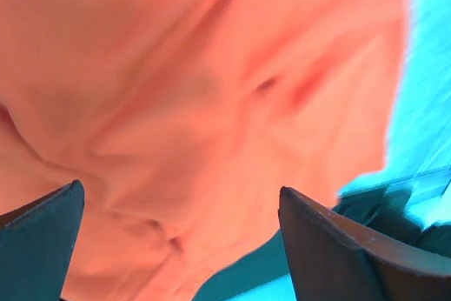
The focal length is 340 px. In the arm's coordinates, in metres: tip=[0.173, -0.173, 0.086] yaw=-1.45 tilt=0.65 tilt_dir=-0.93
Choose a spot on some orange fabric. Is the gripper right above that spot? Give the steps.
Orange fabric: pixel (189, 77)
Where the gripper would land: (107, 115)
Offset right in the picture ≈ 0.056 m
Offset up in the picture ≈ 0.015 m
Picture right, in the arm's axes = (cos(yaw), sin(yaw)) = (cos(-1.45), sin(-1.45)) = (0.121, -0.993)
Picture up, in the arm's axes = (-sin(yaw), cos(yaw)) = (0.993, 0.121)
Move = offset right × picture right + offset up × picture up = 0.056 × (0.121, -0.993) + 0.015 × (0.993, 0.121) = (0.022, -0.054) m
Target = tip + move = (0.173, -0.173) + (0.022, -0.054) = (0.195, -0.227) m
Distance to move = √(0.022² + (-0.054)²) = 0.058 m
Lined up (within 0.02 m)? 0.058 ≥ 0.02, so no
